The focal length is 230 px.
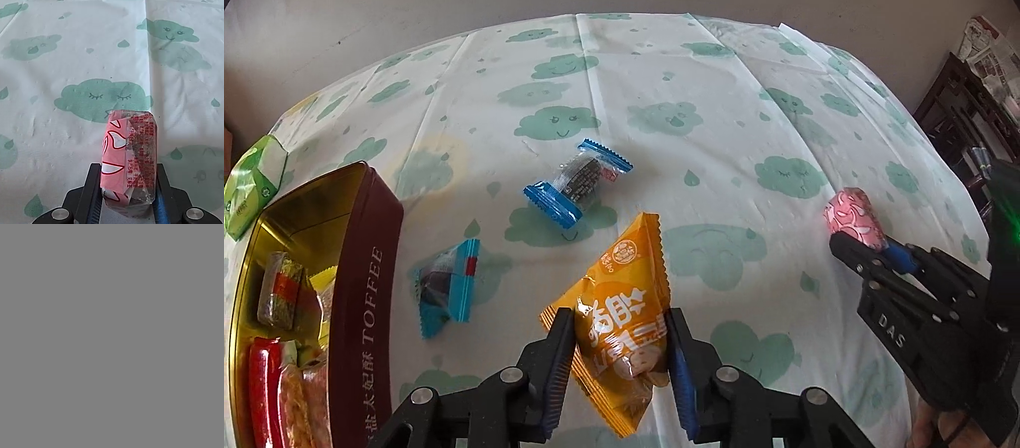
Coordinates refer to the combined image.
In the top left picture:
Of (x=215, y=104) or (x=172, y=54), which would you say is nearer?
(x=215, y=104)

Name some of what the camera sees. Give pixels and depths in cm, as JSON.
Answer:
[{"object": "pink packet", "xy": [131, 157], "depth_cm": 10.3}]

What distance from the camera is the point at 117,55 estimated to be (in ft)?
0.677

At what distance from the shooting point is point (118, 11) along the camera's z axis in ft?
0.870

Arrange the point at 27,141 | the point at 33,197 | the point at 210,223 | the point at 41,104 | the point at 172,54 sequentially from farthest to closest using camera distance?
the point at 172,54 > the point at 41,104 > the point at 27,141 > the point at 33,197 > the point at 210,223

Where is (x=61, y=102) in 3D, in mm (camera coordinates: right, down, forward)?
(-39, -7, 171)

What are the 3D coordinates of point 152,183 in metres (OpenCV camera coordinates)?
(0.017, 0.031, 0.095)

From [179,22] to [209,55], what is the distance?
6.8 cm

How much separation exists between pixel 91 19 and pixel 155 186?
8.57 inches

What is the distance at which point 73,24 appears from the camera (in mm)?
251

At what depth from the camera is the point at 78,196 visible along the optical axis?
0.091m

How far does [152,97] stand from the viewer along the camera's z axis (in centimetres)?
17.0

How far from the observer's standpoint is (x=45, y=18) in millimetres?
268

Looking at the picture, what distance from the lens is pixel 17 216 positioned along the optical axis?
0.116 meters

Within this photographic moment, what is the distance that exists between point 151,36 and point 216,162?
14.7 cm

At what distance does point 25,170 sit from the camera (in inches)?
5.34

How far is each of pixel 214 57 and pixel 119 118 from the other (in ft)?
0.454

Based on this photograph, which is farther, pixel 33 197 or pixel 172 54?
pixel 172 54
